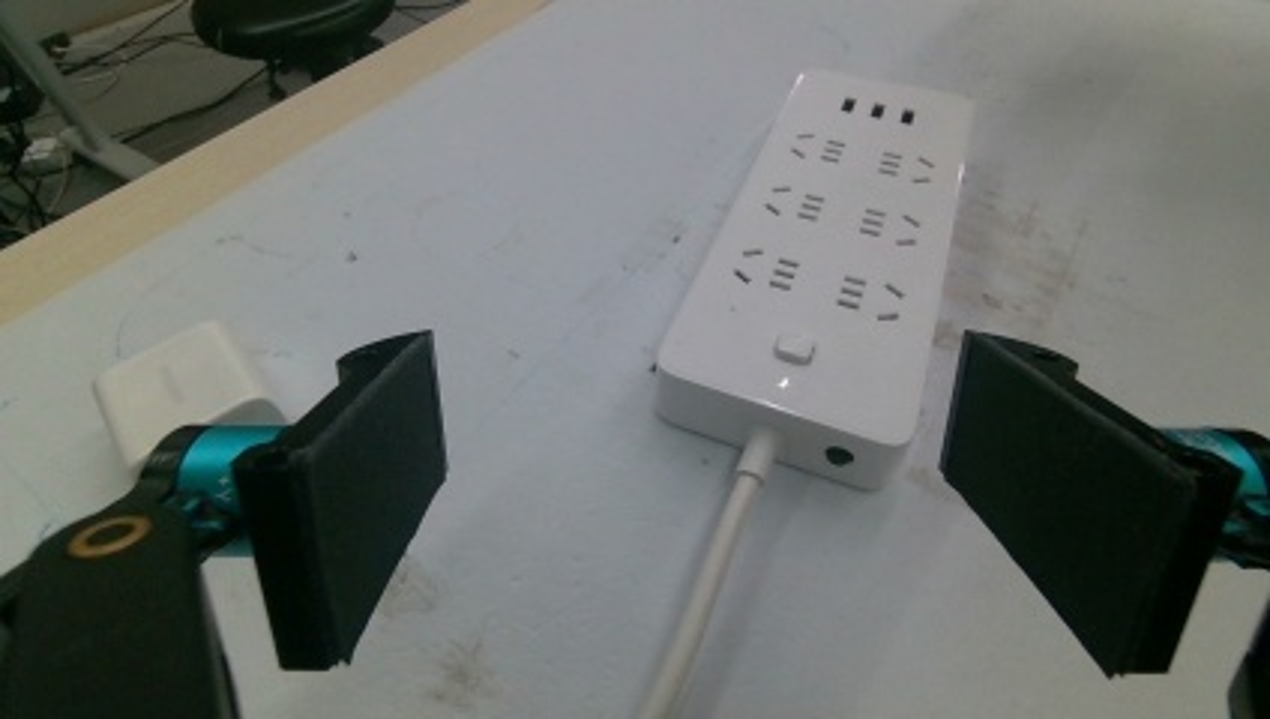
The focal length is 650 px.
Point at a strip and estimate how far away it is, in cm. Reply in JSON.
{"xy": [816, 256], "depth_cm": 24.9}
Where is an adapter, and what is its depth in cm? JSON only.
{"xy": [187, 390], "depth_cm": 22.1}
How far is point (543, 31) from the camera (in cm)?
42.9
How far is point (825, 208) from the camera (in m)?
0.266
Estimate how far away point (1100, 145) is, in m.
0.337
